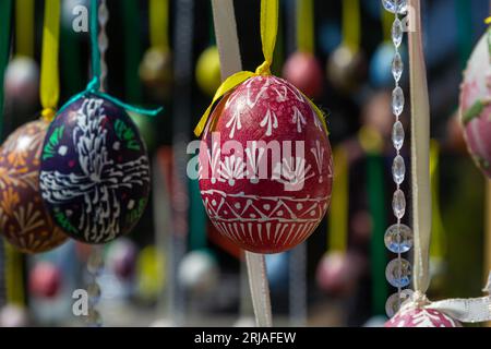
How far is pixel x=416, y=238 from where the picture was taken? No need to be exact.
Approximately 482 millimetres
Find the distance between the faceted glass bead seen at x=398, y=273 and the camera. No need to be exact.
Approximately 480 millimetres
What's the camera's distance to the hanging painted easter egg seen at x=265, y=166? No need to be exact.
Approximately 467 millimetres
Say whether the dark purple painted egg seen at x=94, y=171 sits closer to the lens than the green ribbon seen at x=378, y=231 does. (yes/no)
Yes
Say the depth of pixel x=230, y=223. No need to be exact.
Approximately 476 millimetres
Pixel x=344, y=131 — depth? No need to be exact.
Approximately 977 millimetres
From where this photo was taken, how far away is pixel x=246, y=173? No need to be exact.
Approximately 469 millimetres
